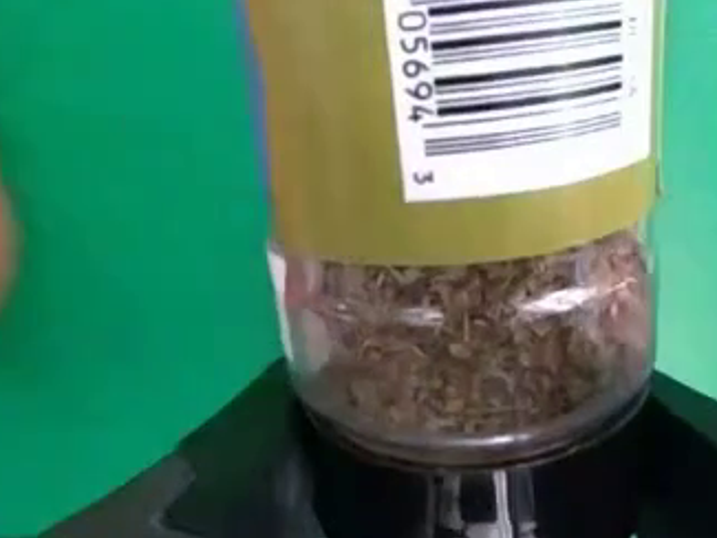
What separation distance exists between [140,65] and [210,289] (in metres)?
0.065

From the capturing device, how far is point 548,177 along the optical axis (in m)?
0.068

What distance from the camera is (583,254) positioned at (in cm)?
7.2

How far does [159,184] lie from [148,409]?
0.078 m

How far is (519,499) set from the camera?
0.253ft

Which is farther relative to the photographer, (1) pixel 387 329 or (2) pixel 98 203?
(2) pixel 98 203

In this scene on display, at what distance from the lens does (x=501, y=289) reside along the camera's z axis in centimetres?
7.2

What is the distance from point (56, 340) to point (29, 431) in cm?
4.0

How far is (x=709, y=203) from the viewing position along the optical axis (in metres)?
0.178

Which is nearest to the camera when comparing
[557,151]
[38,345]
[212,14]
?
[557,151]

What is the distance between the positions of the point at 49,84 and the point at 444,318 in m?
0.157

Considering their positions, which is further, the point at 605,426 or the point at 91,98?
the point at 91,98

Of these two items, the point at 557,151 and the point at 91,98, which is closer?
the point at 557,151

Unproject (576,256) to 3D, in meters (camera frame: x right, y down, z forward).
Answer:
(0.022, -0.001, 0.072)

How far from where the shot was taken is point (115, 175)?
0.653 feet

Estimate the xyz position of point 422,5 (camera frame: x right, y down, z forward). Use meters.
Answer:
(0.006, -0.023, 0.063)

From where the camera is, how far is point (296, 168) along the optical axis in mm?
75

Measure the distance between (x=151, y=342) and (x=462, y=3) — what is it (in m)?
0.181

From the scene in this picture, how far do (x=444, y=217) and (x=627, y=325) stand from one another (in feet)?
0.087

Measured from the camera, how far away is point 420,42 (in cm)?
6.4

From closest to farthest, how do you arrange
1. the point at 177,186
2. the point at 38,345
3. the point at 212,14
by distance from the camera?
the point at 212,14 < the point at 177,186 < the point at 38,345

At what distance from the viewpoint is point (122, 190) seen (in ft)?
0.659

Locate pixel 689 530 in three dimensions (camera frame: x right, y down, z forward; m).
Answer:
(0.038, 0.030, 0.079)
